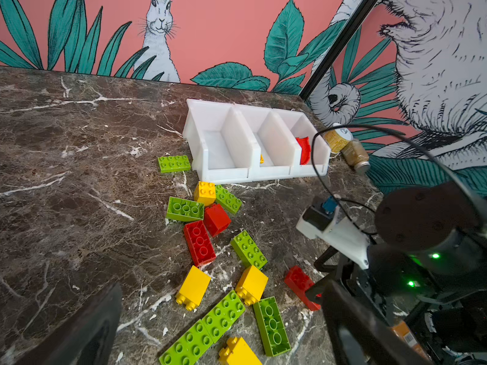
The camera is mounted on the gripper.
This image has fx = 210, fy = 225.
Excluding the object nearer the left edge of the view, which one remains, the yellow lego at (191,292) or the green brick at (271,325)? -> the green brick
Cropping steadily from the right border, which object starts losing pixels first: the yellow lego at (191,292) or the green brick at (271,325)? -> the green brick
